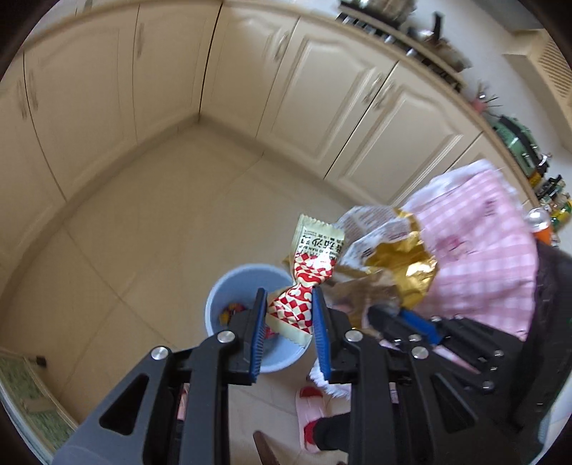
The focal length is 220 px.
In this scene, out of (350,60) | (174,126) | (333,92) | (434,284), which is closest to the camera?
(434,284)

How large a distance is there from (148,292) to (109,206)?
0.42 m

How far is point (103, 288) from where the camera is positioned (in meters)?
0.54

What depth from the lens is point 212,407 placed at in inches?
1.75

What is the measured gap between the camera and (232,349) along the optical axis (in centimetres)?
7.4

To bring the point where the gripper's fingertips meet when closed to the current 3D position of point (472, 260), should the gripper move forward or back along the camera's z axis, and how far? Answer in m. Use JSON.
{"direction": "forward", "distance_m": 0.061}

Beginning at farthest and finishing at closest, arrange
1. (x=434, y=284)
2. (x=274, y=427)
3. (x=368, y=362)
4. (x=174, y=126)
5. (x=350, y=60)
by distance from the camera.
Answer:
(x=174, y=126), (x=350, y=60), (x=274, y=427), (x=434, y=284), (x=368, y=362)

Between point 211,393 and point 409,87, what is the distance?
2.912ft

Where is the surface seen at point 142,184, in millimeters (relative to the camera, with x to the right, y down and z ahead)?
(-633, -242, 787)

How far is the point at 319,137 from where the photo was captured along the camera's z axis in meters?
0.88

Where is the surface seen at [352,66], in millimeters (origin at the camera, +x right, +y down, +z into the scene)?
(236, -626, 591)

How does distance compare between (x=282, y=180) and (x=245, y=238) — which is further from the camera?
(x=282, y=180)

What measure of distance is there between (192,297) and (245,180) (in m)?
0.57

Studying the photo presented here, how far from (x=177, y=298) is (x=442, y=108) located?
1120mm

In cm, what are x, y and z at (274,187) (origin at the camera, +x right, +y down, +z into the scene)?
(-6.0, -24.3, 101.3)

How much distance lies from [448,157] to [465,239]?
66.6 cm

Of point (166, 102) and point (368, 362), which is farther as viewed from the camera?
point (166, 102)

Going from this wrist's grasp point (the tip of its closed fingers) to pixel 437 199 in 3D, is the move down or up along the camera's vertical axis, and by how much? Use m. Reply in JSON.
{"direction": "up", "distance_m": 0.097}

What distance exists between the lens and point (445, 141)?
612mm

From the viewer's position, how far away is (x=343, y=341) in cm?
7.6

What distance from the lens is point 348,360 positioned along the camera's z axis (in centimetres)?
6.9

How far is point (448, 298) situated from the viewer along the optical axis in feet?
0.69

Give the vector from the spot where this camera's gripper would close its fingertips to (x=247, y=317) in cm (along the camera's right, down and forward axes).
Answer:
(-1.8, 0.1, -3.4)

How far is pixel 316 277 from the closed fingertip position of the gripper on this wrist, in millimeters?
21

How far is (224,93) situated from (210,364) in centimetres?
117.2

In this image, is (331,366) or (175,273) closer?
(331,366)

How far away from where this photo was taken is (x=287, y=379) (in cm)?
60.4
